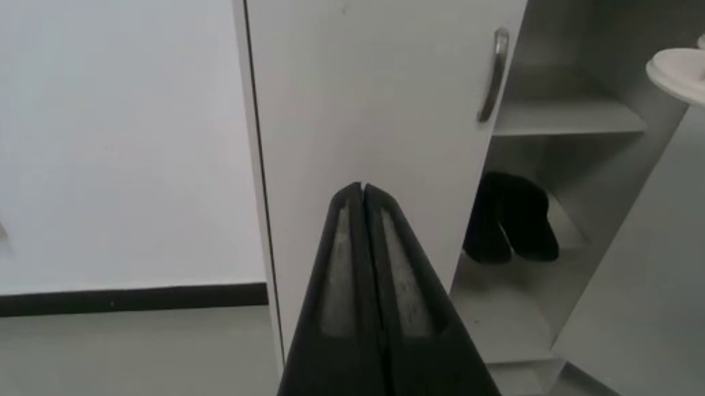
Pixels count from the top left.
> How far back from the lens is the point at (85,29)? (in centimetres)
61.7 cm.
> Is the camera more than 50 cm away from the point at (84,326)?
Yes.
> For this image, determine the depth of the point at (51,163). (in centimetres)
72.6 cm.
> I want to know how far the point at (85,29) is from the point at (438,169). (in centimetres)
52.9 cm.
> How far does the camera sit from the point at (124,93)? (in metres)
0.676 m.
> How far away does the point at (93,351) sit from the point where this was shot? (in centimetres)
87.2 cm.
